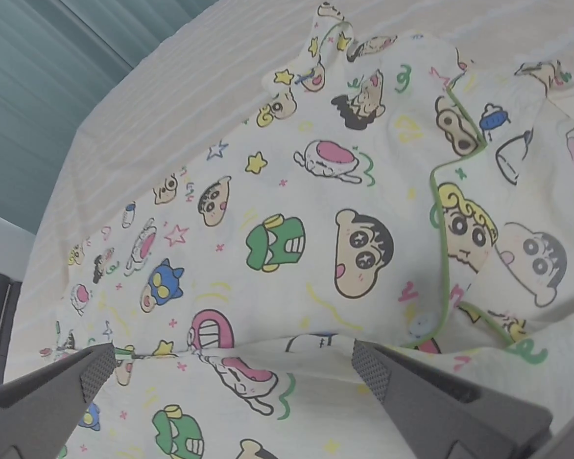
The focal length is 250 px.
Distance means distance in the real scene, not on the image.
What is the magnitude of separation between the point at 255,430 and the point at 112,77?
1.584m

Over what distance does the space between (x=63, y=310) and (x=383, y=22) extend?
0.565 m

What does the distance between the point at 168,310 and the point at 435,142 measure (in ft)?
0.784

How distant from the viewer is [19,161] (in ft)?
3.456

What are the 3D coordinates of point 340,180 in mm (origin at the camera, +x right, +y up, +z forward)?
(38, 33, 178)

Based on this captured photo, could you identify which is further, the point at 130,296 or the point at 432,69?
the point at 130,296

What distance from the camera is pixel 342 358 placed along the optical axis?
13.3 cm

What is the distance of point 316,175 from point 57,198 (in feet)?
2.497

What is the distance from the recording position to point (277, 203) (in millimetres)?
201

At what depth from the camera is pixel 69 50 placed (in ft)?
2.604

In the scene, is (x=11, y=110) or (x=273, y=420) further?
(x=11, y=110)

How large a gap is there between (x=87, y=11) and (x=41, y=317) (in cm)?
137.0

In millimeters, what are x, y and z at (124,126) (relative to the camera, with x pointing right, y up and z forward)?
(-383, 254, 497)

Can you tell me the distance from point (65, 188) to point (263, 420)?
2.461 feet

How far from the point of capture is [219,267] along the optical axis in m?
0.196

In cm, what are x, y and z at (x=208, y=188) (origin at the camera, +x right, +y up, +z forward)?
(-7.8, 4.2, 24.4)

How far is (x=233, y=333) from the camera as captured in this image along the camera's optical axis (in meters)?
0.164

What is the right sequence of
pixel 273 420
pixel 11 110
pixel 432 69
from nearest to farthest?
pixel 273 420 < pixel 432 69 < pixel 11 110

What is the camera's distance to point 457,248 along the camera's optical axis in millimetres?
122

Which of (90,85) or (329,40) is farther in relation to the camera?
(90,85)

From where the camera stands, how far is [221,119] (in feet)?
0.987

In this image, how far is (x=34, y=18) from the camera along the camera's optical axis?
57.5 cm

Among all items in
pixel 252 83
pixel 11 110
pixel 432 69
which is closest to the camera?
pixel 432 69
